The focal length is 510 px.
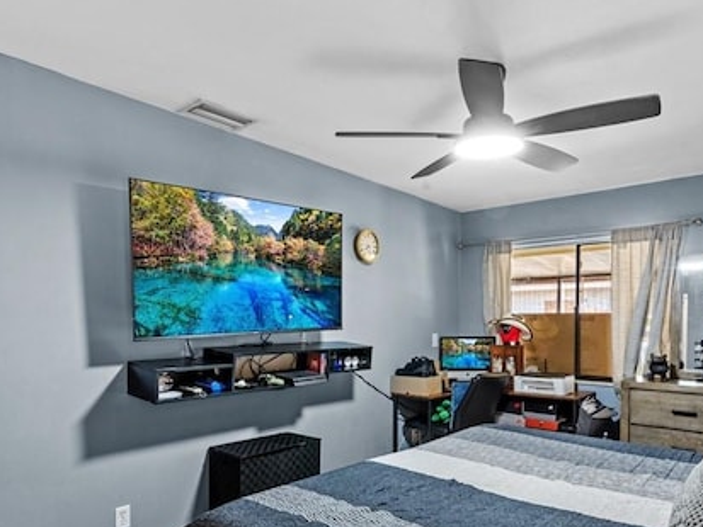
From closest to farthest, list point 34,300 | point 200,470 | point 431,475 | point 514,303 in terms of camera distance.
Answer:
point 431,475
point 34,300
point 200,470
point 514,303

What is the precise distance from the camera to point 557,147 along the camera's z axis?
10.7 ft

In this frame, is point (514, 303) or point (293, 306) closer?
point (293, 306)

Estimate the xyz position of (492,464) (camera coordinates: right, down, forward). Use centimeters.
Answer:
(60, 86, 210)

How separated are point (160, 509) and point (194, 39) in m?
2.32

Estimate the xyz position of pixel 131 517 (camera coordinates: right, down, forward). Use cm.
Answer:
(-113, 131, 259)

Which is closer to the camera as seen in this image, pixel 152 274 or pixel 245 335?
pixel 152 274

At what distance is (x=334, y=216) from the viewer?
11.5 ft

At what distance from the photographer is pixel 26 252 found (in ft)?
7.72

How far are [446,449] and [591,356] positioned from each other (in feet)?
8.40

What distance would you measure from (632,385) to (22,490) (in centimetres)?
365

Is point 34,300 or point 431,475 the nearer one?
point 431,475

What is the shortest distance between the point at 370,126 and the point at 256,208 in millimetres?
817

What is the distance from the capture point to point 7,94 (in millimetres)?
2358

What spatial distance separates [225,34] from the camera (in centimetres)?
212

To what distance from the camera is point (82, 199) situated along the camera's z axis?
8.37 ft

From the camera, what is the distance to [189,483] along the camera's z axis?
2.84 meters

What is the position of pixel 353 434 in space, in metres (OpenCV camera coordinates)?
(0.02, 1.30, 3.80)

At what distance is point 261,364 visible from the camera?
320 centimetres

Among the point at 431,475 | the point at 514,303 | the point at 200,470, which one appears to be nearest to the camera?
the point at 431,475

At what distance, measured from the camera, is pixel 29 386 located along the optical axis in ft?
7.56

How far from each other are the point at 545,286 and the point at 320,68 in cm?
317

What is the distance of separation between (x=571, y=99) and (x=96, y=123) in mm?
2345
